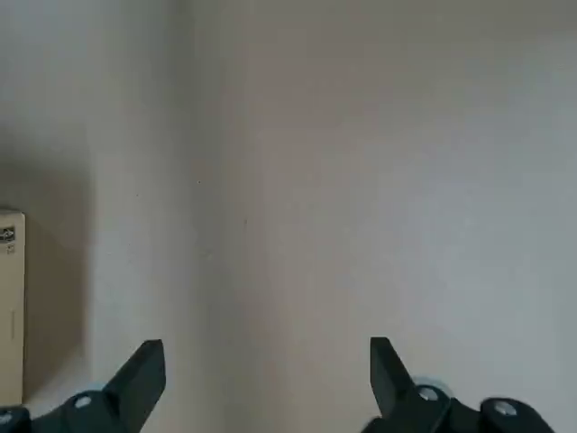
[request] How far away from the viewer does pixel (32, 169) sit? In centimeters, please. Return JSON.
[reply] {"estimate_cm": 54.9}
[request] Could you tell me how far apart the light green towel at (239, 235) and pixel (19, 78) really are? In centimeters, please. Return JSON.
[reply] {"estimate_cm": null}
